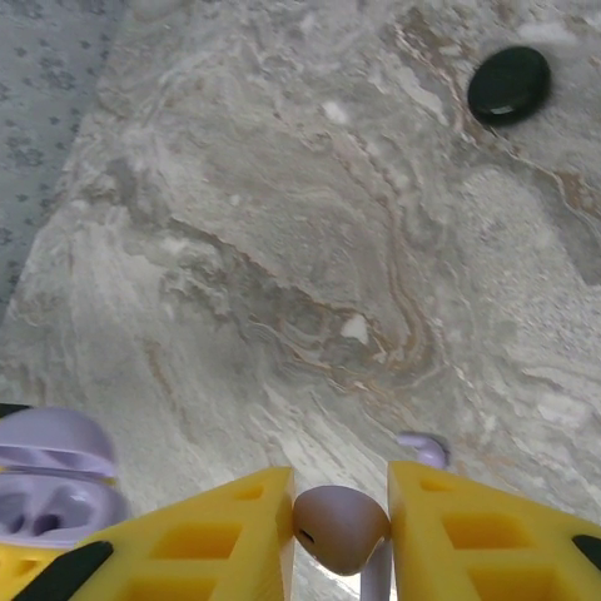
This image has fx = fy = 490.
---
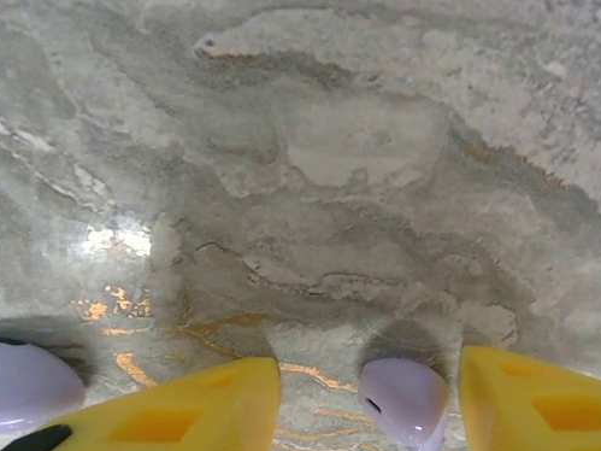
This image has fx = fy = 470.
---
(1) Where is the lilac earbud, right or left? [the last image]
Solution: Right.
